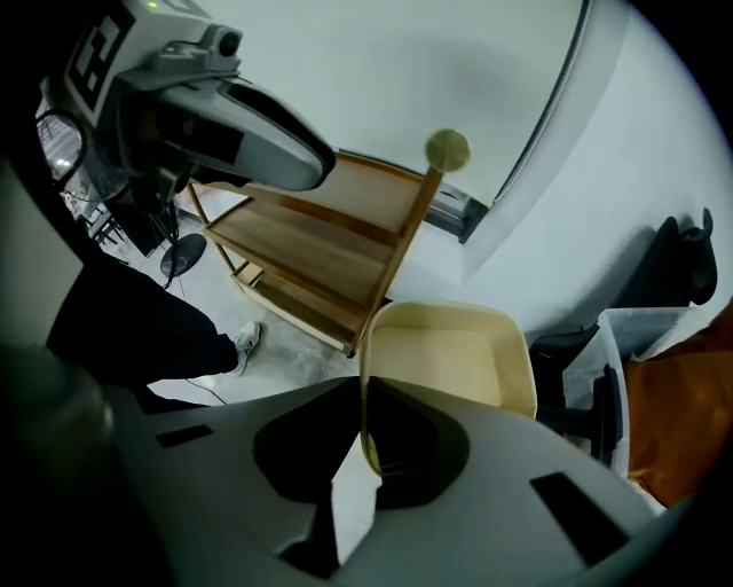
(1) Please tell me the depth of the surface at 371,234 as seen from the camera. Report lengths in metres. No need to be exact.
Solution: It's about 0.23 metres away.
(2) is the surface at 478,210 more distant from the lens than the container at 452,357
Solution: yes
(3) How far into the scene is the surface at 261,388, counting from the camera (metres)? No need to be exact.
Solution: The surface at 261,388 sits about 0.65 metres away.
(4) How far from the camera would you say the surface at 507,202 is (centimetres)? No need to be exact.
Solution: Estimated at 41 centimetres.
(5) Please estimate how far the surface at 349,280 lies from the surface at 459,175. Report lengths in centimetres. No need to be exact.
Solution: My estimate is 48 centimetres.
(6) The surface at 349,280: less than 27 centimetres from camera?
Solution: no
